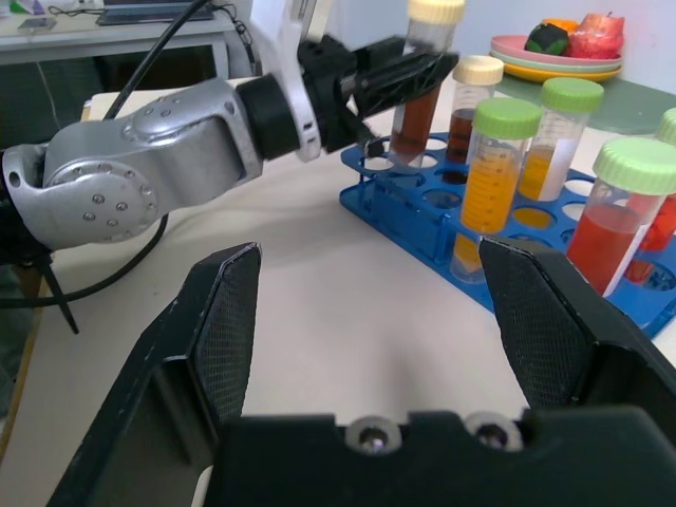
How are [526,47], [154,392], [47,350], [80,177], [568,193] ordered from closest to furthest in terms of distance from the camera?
[154,392]
[80,177]
[47,350]
[568,193]
[526,47]

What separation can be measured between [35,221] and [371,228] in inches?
8.65

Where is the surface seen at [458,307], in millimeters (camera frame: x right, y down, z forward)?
(79, 35, 265)

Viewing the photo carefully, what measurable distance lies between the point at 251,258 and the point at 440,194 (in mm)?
220

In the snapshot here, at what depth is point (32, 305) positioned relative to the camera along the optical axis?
242 mm

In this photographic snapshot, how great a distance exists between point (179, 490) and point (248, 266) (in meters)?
0.045

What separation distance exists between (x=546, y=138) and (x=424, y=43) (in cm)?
9.5

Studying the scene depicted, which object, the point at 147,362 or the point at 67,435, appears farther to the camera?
the point at 67,435

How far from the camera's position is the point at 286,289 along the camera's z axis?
0.911 ft

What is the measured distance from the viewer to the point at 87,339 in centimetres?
24.5

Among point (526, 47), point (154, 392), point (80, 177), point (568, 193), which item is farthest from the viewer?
point (526, 47)

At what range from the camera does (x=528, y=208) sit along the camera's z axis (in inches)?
10.88

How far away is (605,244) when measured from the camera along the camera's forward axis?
191mm

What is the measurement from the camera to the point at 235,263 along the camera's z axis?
8.4 cm

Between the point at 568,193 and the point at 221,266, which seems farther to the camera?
the point at 568,193

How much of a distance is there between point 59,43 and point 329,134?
108.2 cm

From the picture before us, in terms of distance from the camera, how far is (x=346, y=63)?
0.234 meters

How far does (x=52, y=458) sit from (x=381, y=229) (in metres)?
0.241

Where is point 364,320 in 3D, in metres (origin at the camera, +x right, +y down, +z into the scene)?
(0.019, 0.041, 0.256)

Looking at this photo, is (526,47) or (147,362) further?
(526,47)

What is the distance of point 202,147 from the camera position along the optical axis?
217 mm

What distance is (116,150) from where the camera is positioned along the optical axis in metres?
0.205

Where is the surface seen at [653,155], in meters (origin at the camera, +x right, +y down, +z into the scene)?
(0.132, -0.040, 0.172)
